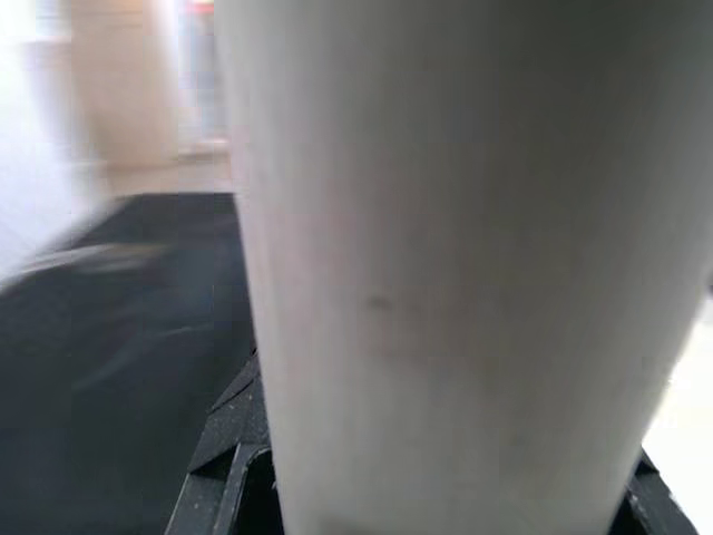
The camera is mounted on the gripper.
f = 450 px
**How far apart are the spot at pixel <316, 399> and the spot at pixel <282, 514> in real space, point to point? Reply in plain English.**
Close to 0.8 in.

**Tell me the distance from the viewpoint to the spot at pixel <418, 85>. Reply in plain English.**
It's about 1.6 in away.

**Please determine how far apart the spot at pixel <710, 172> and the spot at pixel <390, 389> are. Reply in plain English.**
They're about 1.6 in apart.

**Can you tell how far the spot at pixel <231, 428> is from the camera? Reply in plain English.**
2.6 in, roughly.

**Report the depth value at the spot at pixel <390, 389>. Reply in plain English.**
Depth: 2.0 in.

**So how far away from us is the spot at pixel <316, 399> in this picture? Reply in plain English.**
Roughly 2.2 in from the viewpoint.

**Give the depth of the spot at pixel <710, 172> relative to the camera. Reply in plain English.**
Roughly 1.7 in from the viewpoint.

